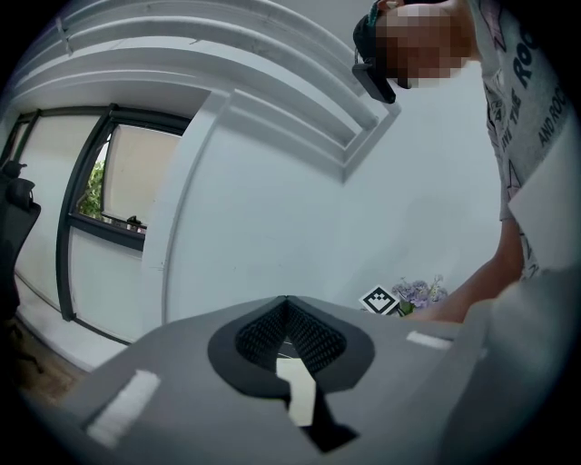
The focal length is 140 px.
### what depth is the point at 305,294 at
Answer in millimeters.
Roughly 800 mm

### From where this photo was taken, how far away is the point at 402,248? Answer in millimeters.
Roughly 547 mm

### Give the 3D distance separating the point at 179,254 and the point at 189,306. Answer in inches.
Roughly 9.8 in

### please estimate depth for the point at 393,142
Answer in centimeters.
Roughly 65.8 cm

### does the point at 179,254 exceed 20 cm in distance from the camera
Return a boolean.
True

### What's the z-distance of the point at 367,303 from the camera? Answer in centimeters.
Roughly 25.9 cm

